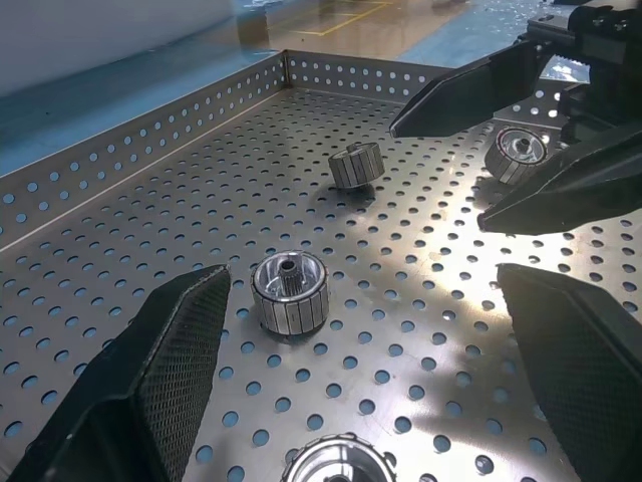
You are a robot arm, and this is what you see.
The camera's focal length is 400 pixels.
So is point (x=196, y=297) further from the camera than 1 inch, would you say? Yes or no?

Yes

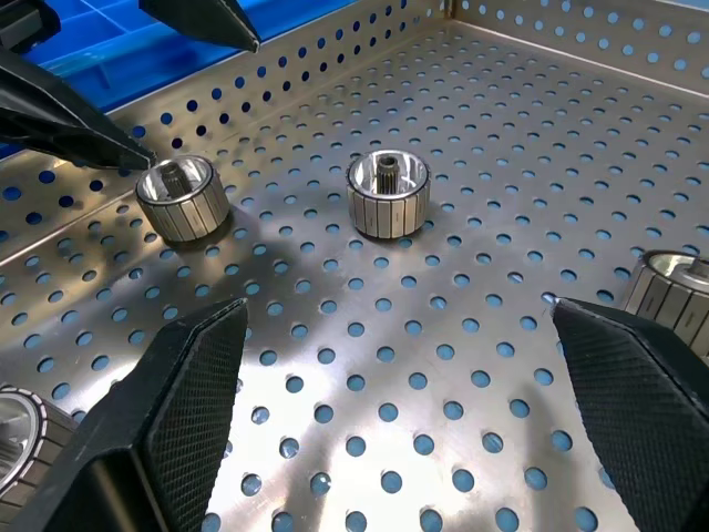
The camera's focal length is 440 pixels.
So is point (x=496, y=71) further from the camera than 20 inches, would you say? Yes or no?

No

